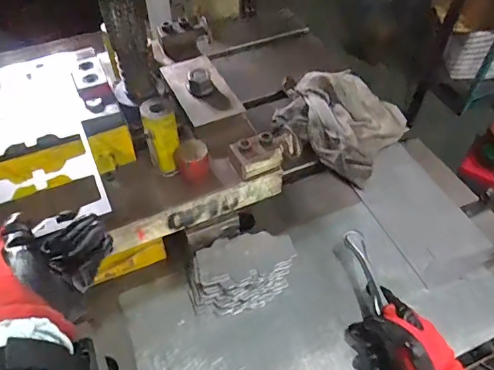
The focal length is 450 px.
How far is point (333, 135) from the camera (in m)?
0.757
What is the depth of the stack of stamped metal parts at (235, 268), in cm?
60.3
